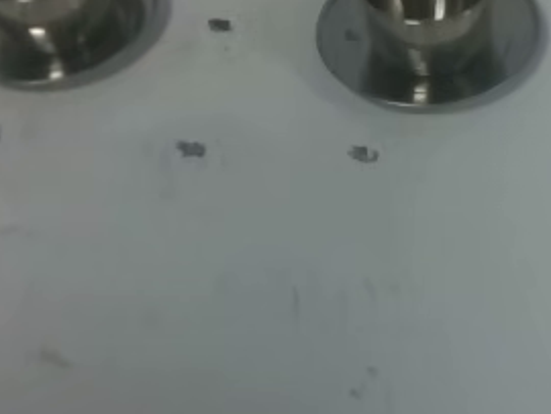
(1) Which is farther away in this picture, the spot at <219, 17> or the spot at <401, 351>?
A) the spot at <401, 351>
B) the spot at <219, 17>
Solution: B
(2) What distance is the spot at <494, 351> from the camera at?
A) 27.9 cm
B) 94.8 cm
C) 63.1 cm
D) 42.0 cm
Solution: D
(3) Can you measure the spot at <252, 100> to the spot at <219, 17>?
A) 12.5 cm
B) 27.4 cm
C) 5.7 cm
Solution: C
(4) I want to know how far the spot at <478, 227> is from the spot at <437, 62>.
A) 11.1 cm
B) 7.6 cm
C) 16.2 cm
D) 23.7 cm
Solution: B
